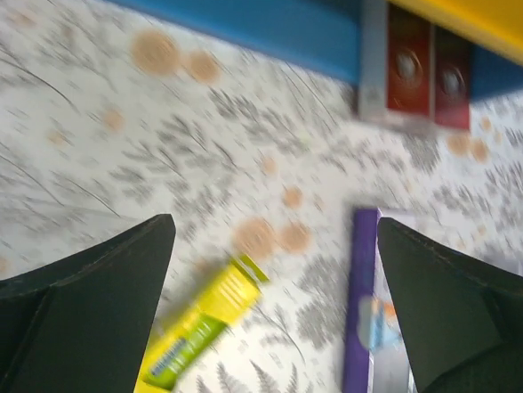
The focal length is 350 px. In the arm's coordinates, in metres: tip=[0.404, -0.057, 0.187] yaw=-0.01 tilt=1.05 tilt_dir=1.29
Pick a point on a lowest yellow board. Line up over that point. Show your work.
Lowest yellow board: pixel (510, 9)
Where the gripper would land: (194, 222)
Error right in the picture ≈ 0.199 m
Error up in the picture ≈ 0.161 m
Picture right, in the arm's axes = (cos(yaw), sin(yaw)) = (cos(-0.01), sin(-0.01)) = (1.000, -0.010)
Picture up, in the arm's axes = (-sin(yaw), cos(yaw)) = (0.010, 1.000)
Move = error right * picture right + error up * picture up = 0.199 * (1.000, -0.010) + 0.161 * (0.010, 1.000) = (0.201, 0.159) m
Goal = tip + move = (0.404, -0.057) + (0.201, 0.159) = (0.605, 0.102) m
Length of the move = sqrt(0.201^2 + 0.159^2) = 0.256 m
Lined up to begin with (within 0.02 m)? 0.256 >= 0.02, so no
